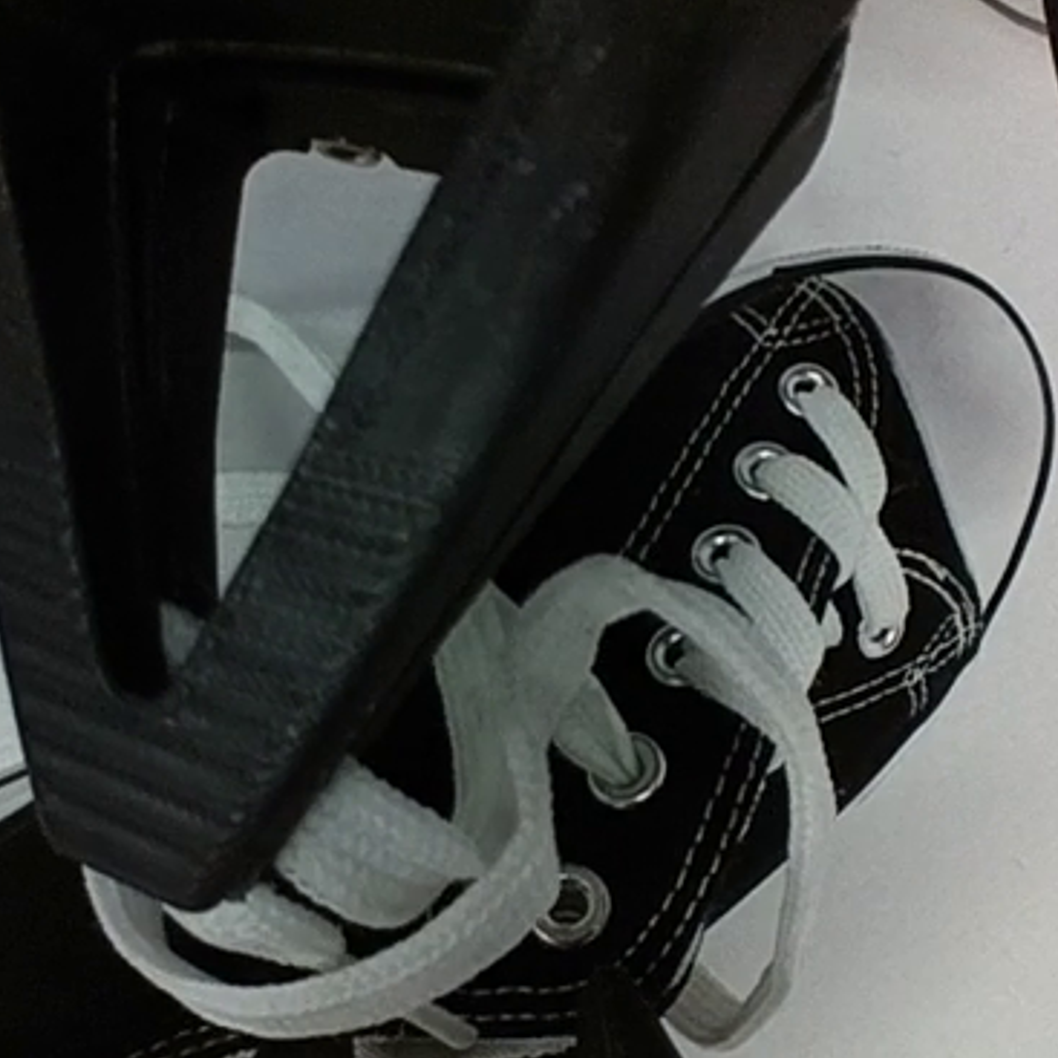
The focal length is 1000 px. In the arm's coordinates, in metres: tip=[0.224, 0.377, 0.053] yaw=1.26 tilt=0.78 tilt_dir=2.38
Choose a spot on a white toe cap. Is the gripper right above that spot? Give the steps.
White toe cap: at (981, 361)
Where the gripper would land: (482, 997)
Gap right in the image ≈ 0.104 m
Gap up in the image ≈ 0.091 m
Image right, in the arm's axes = (cos(yaw), sin(yaw)) = (cos(1.26), sin(1.26)) = (0.306, 0.952)
Image up, in the arm's axes = (-sin(yaw), cos(yaw)) = (-0.952, 0.306)
Move = gap right * image right + gap up * image up = 0.104 * (0.306, 0.952) + 0.091 * (-0.952, 0.306) = (-0.055, 0.127) m
Target = tip + move = (0.224, 0.377) + (-0.055, 0.127) = (0.169, 0.504) m
Distance to move = sqrt((-0.055)^2 + 0.127^2) = 0.138 m
Lined up (within 0.02 m)? 0.138 >= 0.02, so no
